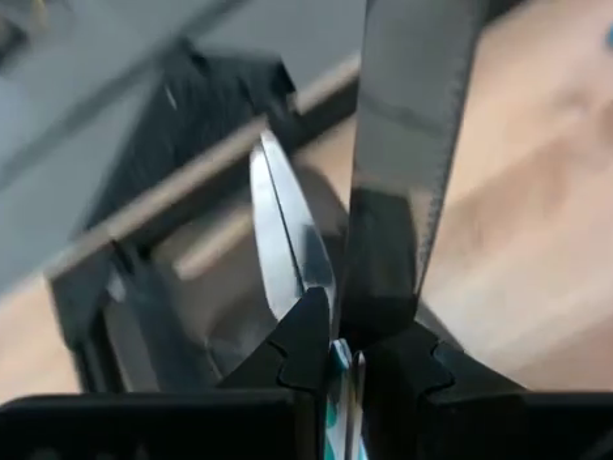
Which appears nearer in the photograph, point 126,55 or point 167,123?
point 167,123

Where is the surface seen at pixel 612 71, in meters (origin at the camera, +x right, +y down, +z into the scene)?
(0.197, -0.102, 0.273)

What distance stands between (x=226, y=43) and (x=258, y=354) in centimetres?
178.9

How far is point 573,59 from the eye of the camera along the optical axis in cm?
28.3

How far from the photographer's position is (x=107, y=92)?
1790mm

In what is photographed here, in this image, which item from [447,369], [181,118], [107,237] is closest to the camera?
[447,369]

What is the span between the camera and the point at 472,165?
0.280 meters

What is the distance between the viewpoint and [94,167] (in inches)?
65.16

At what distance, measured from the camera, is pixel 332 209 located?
0.297 metres

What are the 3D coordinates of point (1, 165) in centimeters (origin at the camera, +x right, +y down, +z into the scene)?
(-134.6, -28.6, 183.6)

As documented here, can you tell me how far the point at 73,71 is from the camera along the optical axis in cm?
188.8

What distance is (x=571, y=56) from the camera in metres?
0.284

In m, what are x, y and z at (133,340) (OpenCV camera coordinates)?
(-0.118, 0.076, 0.286)

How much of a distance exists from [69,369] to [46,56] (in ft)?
7.186

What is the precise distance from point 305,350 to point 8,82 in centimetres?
252.9

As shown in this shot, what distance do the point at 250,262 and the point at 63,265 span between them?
0.151 metres

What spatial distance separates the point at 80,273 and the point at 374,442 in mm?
297

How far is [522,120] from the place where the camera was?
280mm

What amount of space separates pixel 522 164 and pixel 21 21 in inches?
102.88

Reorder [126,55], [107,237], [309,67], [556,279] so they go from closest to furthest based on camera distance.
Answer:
[556,279] → [107,237] → [309,67] → [126,55]

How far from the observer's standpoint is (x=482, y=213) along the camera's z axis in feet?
0.879

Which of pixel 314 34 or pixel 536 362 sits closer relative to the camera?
pixel 536 362
